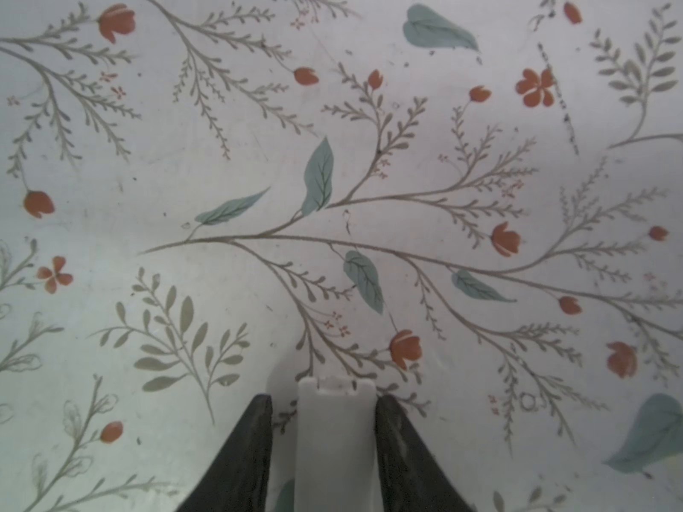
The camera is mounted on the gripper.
Seen from the camera, the spot at pixel x=48, y=127 lies at a depth of 10.3 cm.
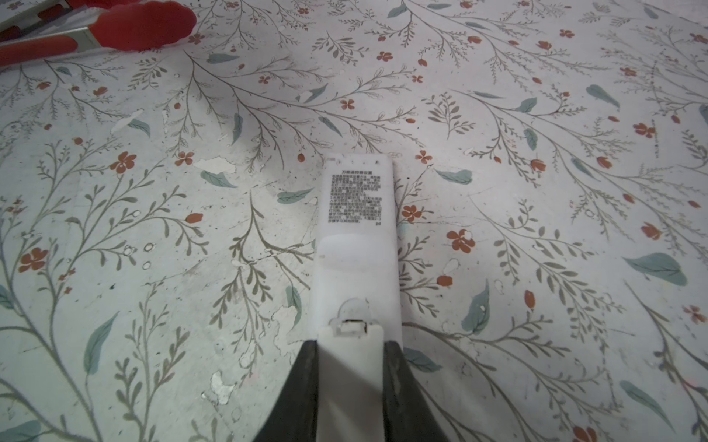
Seen from the camera, the spot at pixel x=375, y=336 lies at a depth of 9.4 cm.
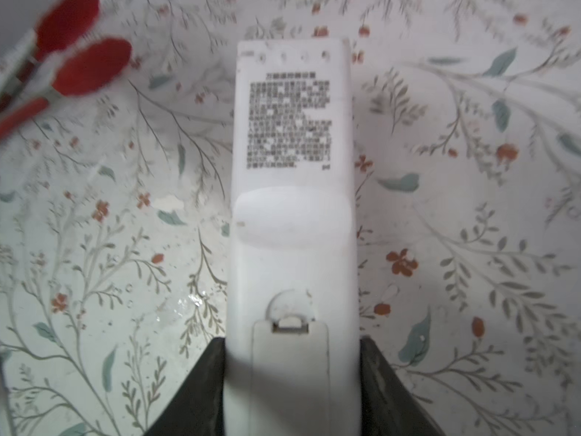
Seen from the camera, the spot at pixel x=423, y=407 lies at a depth of 13.2 cm.
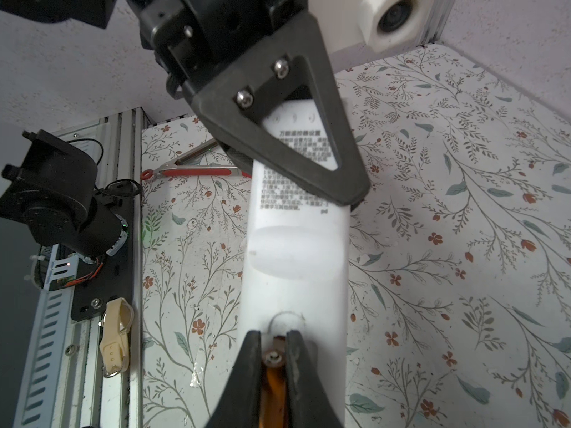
Seen from the camera, the spot at pixel x=479, y=91 lies at a depth of 46.7 cm.
